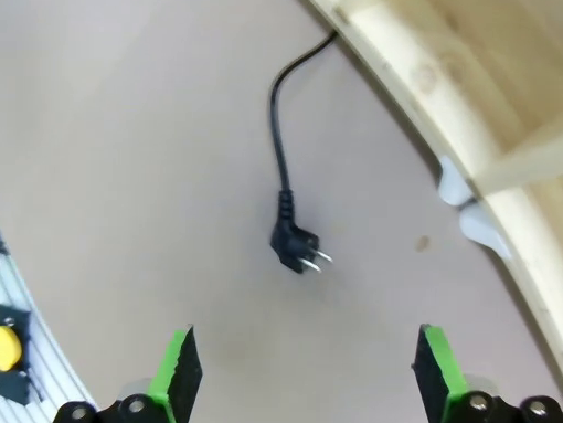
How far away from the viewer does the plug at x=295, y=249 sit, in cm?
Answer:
The distance between the lens and the plug at x=295, y=249 is 32.7 centimeters.
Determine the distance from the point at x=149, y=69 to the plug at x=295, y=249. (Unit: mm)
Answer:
The distance of the point at x=149, y=69 from the plug at x=295, y=249 is about 234 millimeters.
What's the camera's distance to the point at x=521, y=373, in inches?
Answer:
From where the picture was taken, the point at x=521, y=373 is about 13.4 inches away.
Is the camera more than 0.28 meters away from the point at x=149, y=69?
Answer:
yes
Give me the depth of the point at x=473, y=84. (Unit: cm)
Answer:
The point at x=473, y=84 sits 30.0 centimeters from the camera.
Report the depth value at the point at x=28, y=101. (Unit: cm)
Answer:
The range from the camera to the point at x=28, y=101 is 37.3 centimeters.
